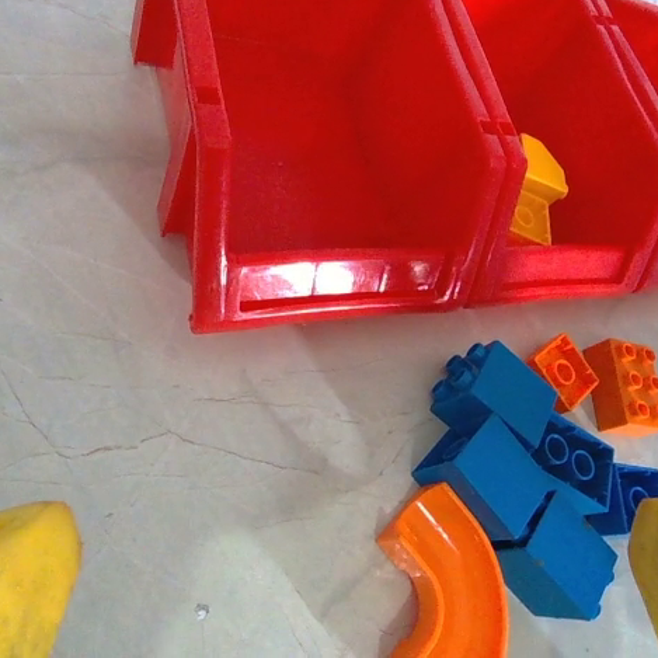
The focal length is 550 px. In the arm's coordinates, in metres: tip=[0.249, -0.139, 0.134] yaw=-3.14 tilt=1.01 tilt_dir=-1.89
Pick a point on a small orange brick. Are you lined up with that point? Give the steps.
Small orange brick: pixel (557, 362)
Spot straight below the gripper: (195, 571)
Gap right in the picture ≈ 0.167 m
Gap up in the picture ≈ 0.101 m
Picture right, in the arm's axes = (cos(yaw), sin(yaw)) = (cos(-3.14), sin(-3.14)) = (-1.000, -0.002)
Picture up, in the arm's axes = (-sin(yaw), cos(yaw)) = (0.002, -1.000)
Move = gap right × picture right + gap up × picture up = 0.167 × (-1.000, -0.002) + 0.101 × (0.002, -1.000) = (-0.167, -0.101) m
Target = tip + move = (0.249, -0.139) + (-0.167, -0.101) = (0.082, -0.240) m
Length of the move = √((-0.167)² + (-0.101)²) = 0.195 m
Lined up (within 0.02 m)? 0.195 ≥ 0.02, so no
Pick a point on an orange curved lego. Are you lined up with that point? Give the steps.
Orange curved lego: pixel (435, 539)
Spot straight below the gripper: (195, 571)
Gap right in the picture ≈ 0.088 m
Gap up in the picture ≈ 0.013 m
Picture right, in the arm's axes = (cos(yaw), sin(yaw)) = (cos(-3.14), sin(-3.14)) = (-1.000, -0.002)
Picture up, in the arm's axes = (-sin(yaw), cos(yaw)) = (0.002, -1.000)
Move = gap right × picture right + gap up × picture up = 0.088 × (-1.000, -0.002) + 0.013 × (0.002, -1.000) = (-0.088, -0.013) m
Target = tip + move = (0.249, -0.139) + (-0.088, -0.013) = (0.161, -0.152) m
Length of the move = √((-0.088)² + (-0.013)²) = 0.089 m
Lined up (within 0.02 m)? 0.089 ≥ 0.02, so no
